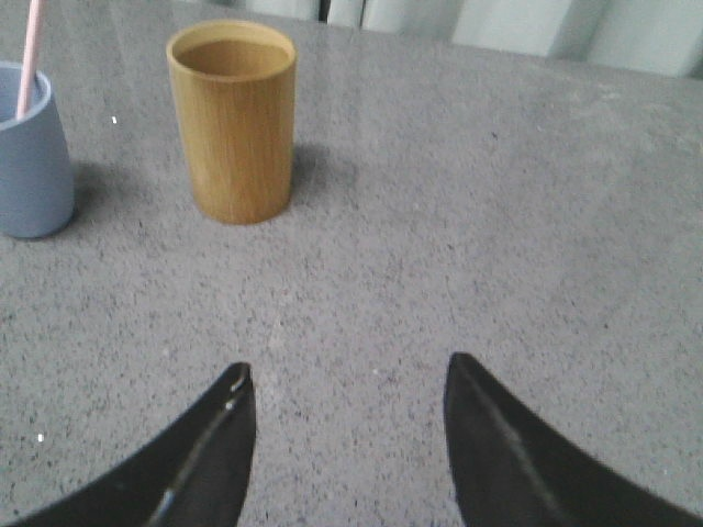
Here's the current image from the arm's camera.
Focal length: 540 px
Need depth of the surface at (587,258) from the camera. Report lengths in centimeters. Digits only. 43.6
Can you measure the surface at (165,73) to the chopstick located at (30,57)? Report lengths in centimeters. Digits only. 24.1
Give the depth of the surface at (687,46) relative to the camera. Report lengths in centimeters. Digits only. 65.5
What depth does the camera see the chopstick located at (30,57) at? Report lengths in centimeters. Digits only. 32.3
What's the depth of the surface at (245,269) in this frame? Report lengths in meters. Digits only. 0.393
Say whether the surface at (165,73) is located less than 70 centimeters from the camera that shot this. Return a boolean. True
